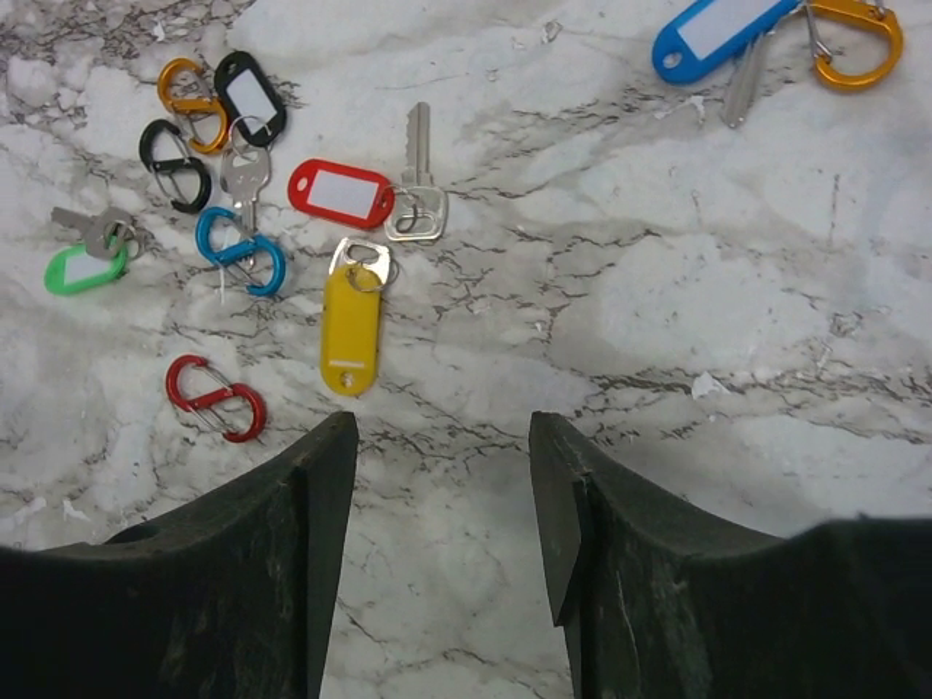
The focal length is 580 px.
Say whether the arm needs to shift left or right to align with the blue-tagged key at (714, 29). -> Right.
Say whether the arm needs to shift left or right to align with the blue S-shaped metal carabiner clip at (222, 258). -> Left.
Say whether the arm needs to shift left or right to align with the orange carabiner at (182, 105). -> Left.
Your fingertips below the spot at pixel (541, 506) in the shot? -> No.
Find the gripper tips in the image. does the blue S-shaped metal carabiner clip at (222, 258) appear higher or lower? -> Higher.
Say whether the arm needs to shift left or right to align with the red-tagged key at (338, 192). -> Left.
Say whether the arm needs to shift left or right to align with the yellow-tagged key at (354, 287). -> Left.
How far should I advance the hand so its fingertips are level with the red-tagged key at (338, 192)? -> 4.3 in.
